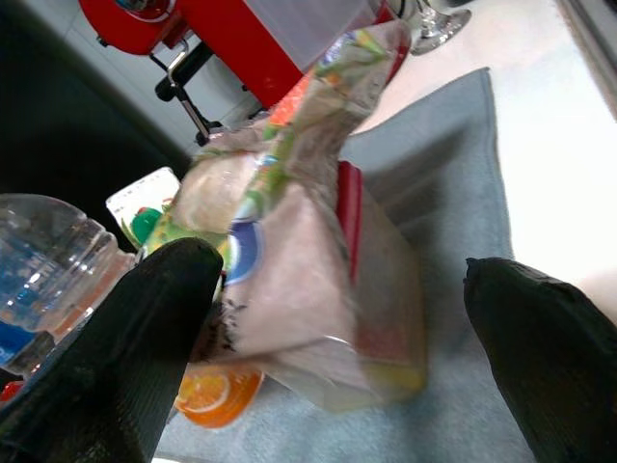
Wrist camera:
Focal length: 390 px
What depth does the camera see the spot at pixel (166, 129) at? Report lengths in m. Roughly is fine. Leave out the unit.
0.78
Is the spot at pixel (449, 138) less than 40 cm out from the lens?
yep
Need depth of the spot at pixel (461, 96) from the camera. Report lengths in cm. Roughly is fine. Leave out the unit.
28
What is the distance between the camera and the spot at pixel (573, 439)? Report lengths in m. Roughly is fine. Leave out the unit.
0.07
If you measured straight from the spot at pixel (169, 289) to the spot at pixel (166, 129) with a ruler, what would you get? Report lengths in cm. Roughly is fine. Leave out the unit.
78
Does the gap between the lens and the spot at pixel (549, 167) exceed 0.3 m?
nope
